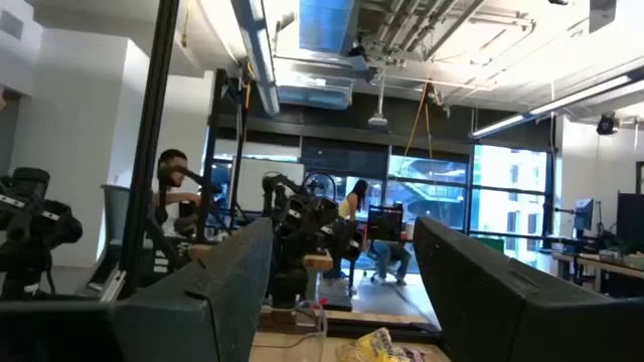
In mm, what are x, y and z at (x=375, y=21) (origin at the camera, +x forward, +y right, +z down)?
(2606, 445, -1265)

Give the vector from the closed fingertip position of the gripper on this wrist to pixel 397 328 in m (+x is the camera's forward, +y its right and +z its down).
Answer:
(0.655, 0.171, 0.326)

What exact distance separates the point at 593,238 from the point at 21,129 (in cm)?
465.8

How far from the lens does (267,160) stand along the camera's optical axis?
3.397 m

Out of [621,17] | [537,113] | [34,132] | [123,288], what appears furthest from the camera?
[537,113]

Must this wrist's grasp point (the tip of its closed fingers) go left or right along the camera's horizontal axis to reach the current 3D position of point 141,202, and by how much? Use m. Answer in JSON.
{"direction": "left", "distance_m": 0.402}

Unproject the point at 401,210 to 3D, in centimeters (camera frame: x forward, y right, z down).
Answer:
(316.1, 78.7, 28.9)

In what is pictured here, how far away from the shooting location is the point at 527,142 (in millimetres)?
3704

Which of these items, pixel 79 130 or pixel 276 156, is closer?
pixel 79 130

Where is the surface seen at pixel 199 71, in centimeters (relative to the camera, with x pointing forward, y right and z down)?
(316.3, -115.9, -104.8)

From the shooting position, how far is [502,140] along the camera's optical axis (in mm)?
3703

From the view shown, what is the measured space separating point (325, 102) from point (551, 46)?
2.022 meters

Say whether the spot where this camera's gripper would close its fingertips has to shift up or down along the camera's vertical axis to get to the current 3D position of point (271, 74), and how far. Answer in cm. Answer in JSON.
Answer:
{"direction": "up", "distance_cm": 82.4}

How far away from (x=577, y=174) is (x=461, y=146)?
1151 millimetres

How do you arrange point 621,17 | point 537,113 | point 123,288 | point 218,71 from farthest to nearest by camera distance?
point 537,113 → point 621,17 → point 218,71 → point 123,288

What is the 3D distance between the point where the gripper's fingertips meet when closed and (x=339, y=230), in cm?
55.1

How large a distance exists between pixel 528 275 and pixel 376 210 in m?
3.122

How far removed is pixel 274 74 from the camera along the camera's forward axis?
2.556 meters

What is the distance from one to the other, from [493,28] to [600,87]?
0.851 meters

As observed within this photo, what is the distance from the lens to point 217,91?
1.588 m

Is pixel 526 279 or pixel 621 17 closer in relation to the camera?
pixel 526 279

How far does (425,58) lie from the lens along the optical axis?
9.484 ft

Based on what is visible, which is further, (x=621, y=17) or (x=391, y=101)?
(x=391, y=101)

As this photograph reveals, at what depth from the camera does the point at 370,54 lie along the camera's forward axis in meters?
2.872

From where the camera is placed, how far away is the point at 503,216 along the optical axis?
141.46 inches

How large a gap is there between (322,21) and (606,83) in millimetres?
1999

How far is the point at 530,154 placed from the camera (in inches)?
144.83
